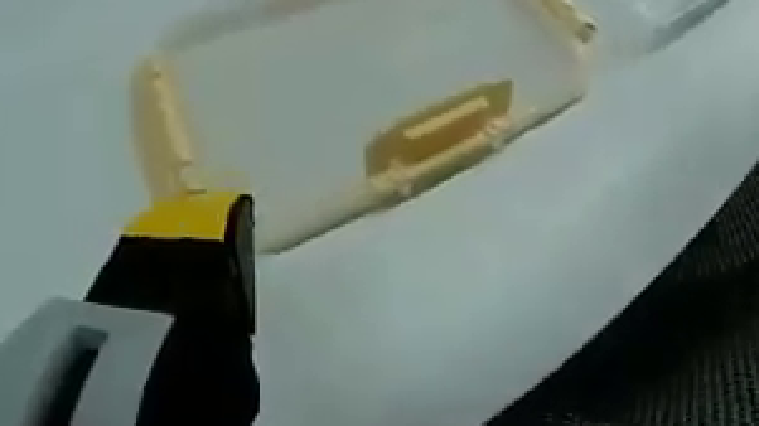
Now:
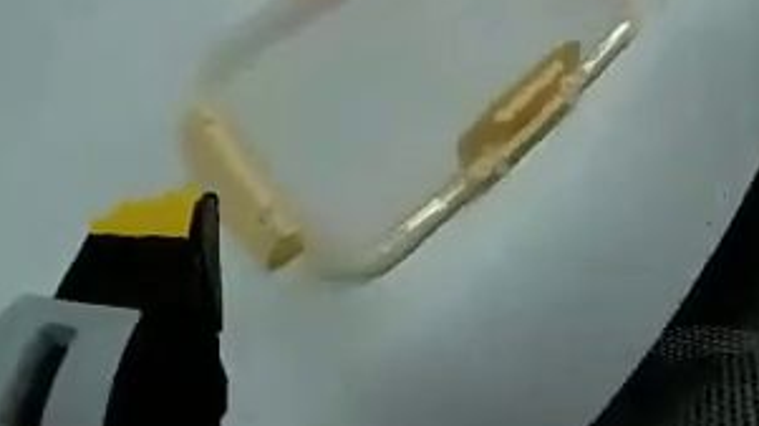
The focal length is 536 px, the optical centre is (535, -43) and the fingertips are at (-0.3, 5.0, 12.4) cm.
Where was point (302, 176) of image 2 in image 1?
[225, 145]
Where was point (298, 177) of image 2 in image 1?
[222, 145]
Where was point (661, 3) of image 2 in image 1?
[617, 74]
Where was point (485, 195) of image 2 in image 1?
[390, 210]
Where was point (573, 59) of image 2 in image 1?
[503, 100]
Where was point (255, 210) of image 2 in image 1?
[172, 159]
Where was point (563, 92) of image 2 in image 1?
[488, 132]
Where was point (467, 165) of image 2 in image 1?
[372, 174]
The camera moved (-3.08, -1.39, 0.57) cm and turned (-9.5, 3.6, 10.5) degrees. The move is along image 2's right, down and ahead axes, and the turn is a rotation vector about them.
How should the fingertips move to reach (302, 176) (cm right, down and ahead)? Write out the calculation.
Match in image 1: (225, 145)
Lens distortion: too large to triangulate
Depth: about 16.5 cm
Right of the camera: about -8.3 cm
Down from the camera: about 7.7 cm
From the fingertips = (right, down, depth) - fingertips = (-8.3, 7.7, 16.5) - (-0.3, 5.0, 12.4) = (-8.0, 2.7, 4.1) cm
Between the fingers? no
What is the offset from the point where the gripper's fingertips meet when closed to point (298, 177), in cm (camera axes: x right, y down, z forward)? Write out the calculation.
Match in image 1: (222, 145)
Lens distortion: too large to triangulate
Depth: about 16.4 cm
Right of the camera: about -8.3 cm
Down from the camera: about 7.7 cm
From the fingertips = (right, down, depth) - fingertips = (-8.3, 7.7, 16.4) - (-0.3, 5.0, 12.4) = (-8.0, 2.7, 4.0) cm
Between the fingers? no
